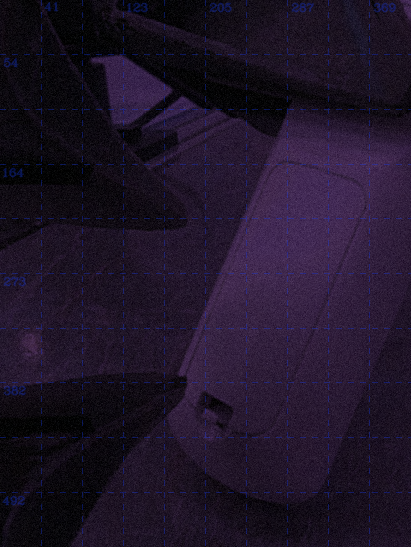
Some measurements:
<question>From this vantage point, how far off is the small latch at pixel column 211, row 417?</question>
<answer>15.8cm</answer>
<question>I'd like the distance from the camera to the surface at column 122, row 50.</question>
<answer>18.9cm</answer>
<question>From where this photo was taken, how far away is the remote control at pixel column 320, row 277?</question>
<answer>15.1cm</answer>
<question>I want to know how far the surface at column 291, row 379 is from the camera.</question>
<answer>15.0cm</answer>
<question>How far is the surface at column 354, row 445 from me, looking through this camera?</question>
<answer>18.1cm</answer>
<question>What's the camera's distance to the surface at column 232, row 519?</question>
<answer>15.9cm</answer>
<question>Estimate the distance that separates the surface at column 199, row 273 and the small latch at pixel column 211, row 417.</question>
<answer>14.6cm</answer>
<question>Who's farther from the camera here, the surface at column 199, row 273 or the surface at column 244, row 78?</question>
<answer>The surface at column 199, row 273</answer>
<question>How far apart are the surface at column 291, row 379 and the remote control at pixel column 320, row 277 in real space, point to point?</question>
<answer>2.3cm</answer>
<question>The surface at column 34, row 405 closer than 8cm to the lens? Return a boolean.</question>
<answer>False</answer>
